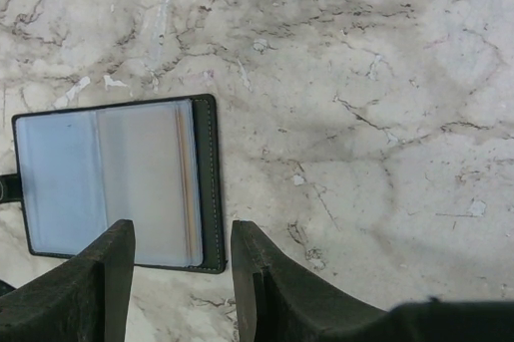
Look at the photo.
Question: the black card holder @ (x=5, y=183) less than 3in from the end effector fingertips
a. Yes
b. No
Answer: b

